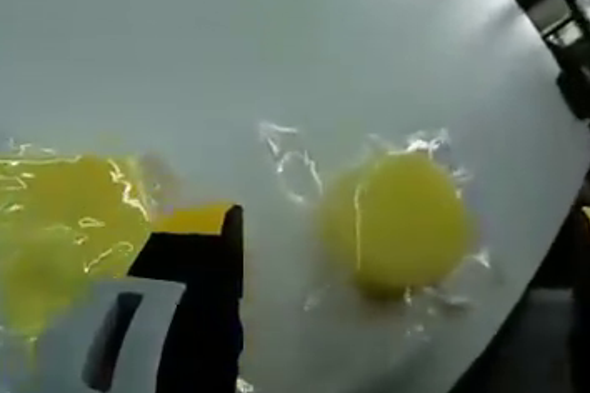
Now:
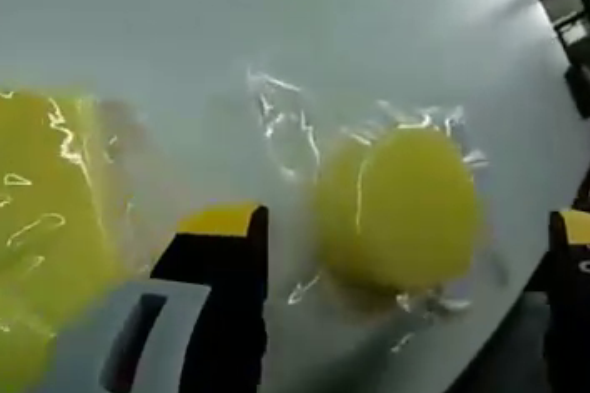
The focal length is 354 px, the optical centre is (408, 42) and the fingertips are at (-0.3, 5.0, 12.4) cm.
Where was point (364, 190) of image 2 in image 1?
[361, 209]
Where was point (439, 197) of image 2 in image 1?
[425, 210]
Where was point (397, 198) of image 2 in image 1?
[390, 215]
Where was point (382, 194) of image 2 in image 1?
[377, 212]
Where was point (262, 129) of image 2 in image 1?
[274, 166]
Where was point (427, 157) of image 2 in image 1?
[413, 178]
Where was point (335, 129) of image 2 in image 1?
[334, 161]
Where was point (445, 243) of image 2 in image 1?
[434, 248]
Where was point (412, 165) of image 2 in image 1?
[400, 186]
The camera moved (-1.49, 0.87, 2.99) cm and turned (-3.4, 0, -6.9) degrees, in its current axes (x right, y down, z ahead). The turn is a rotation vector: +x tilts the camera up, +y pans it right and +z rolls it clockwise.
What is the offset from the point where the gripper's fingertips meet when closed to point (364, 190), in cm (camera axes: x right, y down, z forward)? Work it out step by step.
In image 1: (361, 209)
Lens distortion: too large to triangulate
Depth by eye: about 12.9 cm
Right of the camera: about -1.7 cm
Down from the camera: about 5.8 cm
Offset = (right, down, depth) - fingertips = (-1.7, 5.8, 12.9) - (-0.3, 5.0, 12.4) = (-1.4, 0.8, 0.5) cm
Between the fingers? yes
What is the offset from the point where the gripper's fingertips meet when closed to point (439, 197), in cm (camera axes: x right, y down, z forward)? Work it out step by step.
In image 1: (425, 210)
Lens distortion: large, but it mostly cancels out here
Without the rotation = (425, 210) rotated by (3.4, 0, 6.9) degrees = (406, 186)
Shift in x = 406 - 439 = -33 px
Pixels from centre = 406 - 408 = -2 px
Depth = (focal length * move right - pixels from centre * move ahead) / shift = (354 * (-1.49) - (-2) * 2.99) / (-33) = (-527.46 - (-5.98)) / (-33) = -521.48 / (-33) = 15.8 cm
Right of the camera: about 1.5 cm
Down from the camera: about 7.5 cm
Offset = (right, down, depth) - fingertips = (1.5, 7.5, 15.8) - (-0.3, 5.0, 12.4) = (1.8, 2.5, 3.4) cm
Between the fingers? no
